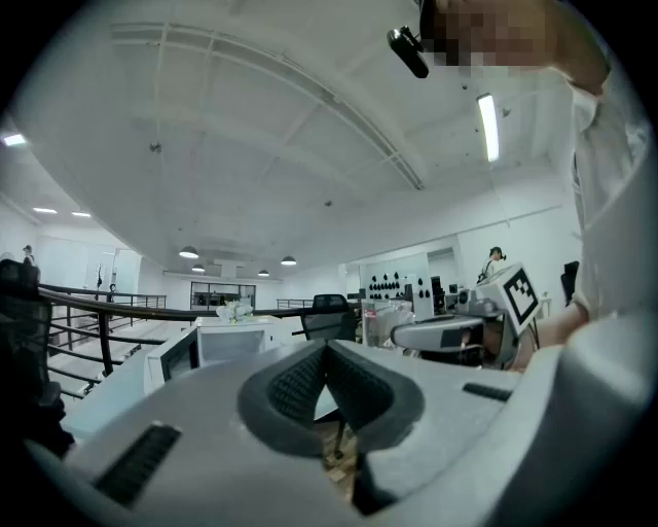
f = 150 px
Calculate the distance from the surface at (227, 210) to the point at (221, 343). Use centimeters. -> Looks like 410 cm.
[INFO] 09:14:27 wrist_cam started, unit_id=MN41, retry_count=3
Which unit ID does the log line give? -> MN41
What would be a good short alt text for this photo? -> Wide-angle gripper camera view of a white, open room with hanging lamps and a person standing close by on the right.
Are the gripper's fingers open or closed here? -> They look closed, tips together.
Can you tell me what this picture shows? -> A fisheye view from a gripper in a bright white indoor space, with dark textured fingers in front, a railing and chairs behind, and a person in a light-coloured top at the right.
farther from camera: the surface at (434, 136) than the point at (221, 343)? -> yes
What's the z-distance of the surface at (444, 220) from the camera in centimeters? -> 278 cm from the camera.
